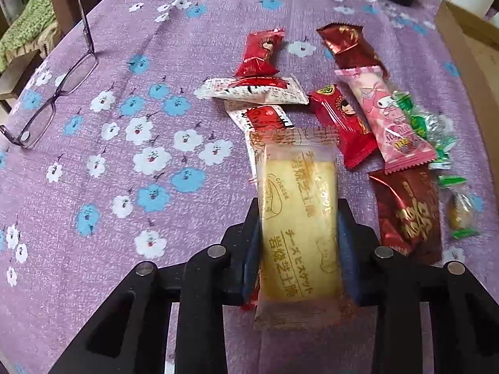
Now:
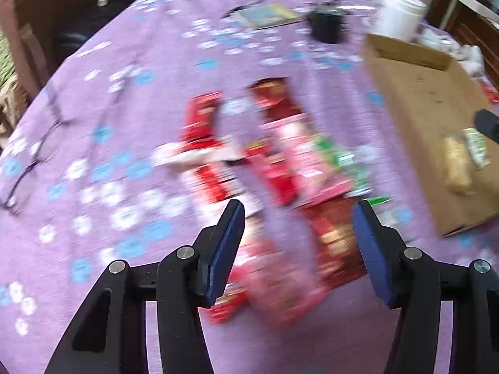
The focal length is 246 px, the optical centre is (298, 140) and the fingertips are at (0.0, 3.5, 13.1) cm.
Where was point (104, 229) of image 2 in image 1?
[123, 172]
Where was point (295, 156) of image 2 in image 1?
[371, 111]
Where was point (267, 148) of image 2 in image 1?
[339, 96]
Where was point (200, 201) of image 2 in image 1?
[248, 147]
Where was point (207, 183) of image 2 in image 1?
[260, 127]
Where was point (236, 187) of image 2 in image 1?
[296, 137]
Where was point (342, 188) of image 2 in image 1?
[425, 157]
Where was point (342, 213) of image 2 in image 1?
[418, 188]
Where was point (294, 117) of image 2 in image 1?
[371, 67]
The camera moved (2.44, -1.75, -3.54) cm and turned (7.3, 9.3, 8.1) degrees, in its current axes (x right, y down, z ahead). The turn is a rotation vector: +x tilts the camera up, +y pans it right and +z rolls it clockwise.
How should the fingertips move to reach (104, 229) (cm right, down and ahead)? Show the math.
Match in image 1: (123, 172)
Lens distortion: too large to triangulate
Depth: about 14.5 cm
Right of the camera: about -15.9 cm
Down from the camera: about 7.3 cm
From the fingertips = (right, down, depth) - fingertips = (-15.9, 7.3, 14.5) - (0.0, 3.5, 13.1) = (-15.9, 3.8, 1.4) cm
Between the fingers? no
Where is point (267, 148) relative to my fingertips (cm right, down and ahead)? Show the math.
Match in image 1: (339, 96)
Lens distortion: small
Corrected for the turn = (339, 96) rotated by (-7.3, -9.3, -8.1) degrees = (294, 126)
Shift in x = 294 - 267 = 27 px
Pixels from centre = 294 - 298 = -4 px
Depth = (focal length * move right - pixels from centre * move ahead) / shift = (246 * 2.44 - (-4) * (-3.54)) / 27 = (600.24 - 14.16) / 27 = 586.08 / 27 = 21.7 cm
Right of the camera = (x - centre x) * depth / focal length = (267 - 298) * 21.7 / 246 = -2.7 cm
Down from the camera = (y - centre y) * depth / focal length = (148 - 140) * 21.7 / 246 = 0.7 cm
From the fingertips = (right, down, depth) - fingertips = (-2.7, 0.7, 21.7) - (0.0, 3.5, 13.1) = (-2.7, -2.8, 8.6) cm
Between the fingers? no
